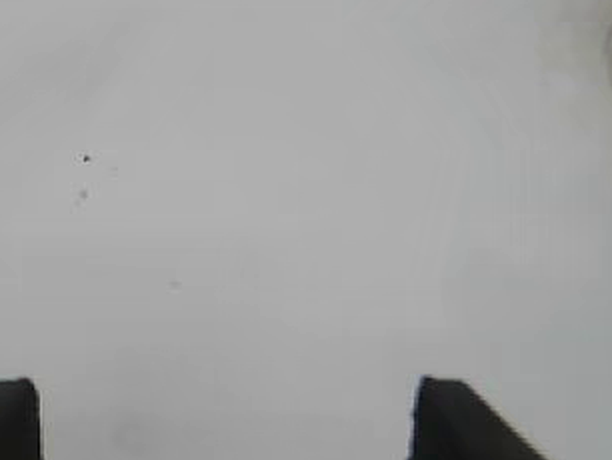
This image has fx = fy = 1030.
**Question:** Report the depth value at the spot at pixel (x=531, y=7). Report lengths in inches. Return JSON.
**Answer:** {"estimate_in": 19.4}

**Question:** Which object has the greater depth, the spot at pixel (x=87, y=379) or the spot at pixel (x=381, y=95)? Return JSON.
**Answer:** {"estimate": "spot at pixel (x=381, y=95)"}

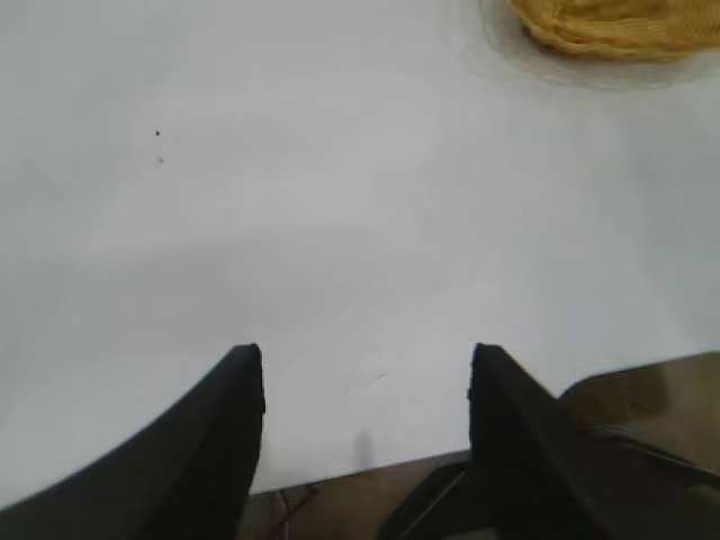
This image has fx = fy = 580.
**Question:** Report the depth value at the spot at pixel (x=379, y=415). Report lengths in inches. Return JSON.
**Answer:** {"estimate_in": 11.8}

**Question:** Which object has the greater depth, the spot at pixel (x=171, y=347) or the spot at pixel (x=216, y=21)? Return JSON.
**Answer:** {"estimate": "spot at pixel (x=216, y=21)"}

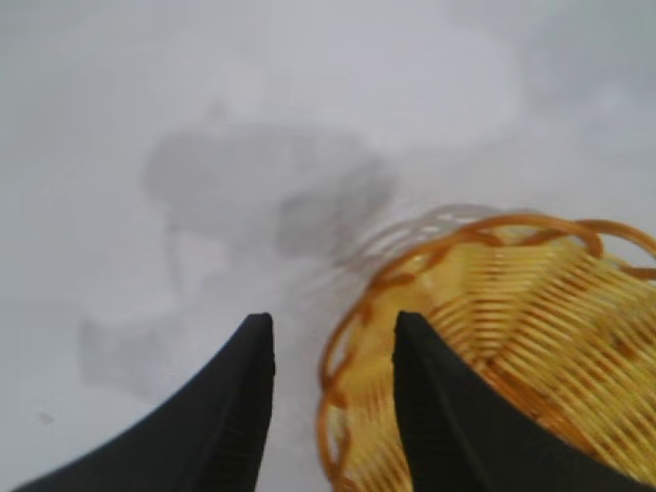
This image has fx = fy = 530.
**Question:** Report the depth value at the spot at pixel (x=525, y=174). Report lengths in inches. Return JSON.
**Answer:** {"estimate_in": 8.1}

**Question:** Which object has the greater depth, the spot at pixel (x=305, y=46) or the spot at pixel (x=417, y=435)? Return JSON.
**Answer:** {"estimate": "spot at pixel (x=305, y=46)"}

